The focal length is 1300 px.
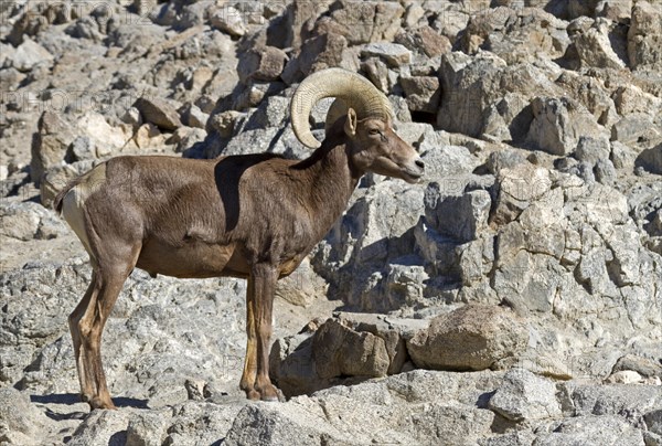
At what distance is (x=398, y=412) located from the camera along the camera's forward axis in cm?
1326

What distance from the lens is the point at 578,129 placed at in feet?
77.2

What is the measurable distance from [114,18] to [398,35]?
1540cm

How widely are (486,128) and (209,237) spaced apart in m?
10.5

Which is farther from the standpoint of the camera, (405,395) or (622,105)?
(622,105)

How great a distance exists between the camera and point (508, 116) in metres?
24.4

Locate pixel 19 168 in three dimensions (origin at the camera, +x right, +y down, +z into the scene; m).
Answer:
(-7.27, -1.27, 30.36)

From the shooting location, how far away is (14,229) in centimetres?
2533

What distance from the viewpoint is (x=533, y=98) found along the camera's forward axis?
79.7 ft

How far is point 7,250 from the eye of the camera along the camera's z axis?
80.7ft

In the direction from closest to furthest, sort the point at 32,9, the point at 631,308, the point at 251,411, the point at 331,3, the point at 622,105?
the point at 251,411 → the point at 631,308 → the point at 622,105 → the point at 331,3 → the point at 32,9

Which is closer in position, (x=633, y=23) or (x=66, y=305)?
(x=66, y=305)

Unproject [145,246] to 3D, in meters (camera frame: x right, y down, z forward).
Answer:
(-2.14, 0.27, 14.99)

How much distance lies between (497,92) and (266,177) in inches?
408

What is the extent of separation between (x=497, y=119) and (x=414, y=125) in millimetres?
1584

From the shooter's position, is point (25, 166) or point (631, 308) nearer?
point (631, 308)

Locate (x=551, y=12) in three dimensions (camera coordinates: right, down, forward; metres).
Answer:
(4.78, -4.56, 28.25)

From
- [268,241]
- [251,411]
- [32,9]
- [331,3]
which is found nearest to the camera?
[251,411]

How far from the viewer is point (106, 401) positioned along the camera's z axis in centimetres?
1445

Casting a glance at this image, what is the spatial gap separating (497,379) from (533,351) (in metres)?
1.16

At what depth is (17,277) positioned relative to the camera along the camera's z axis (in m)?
19.6

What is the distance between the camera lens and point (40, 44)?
39.8 m

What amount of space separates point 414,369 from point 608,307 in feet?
17.8
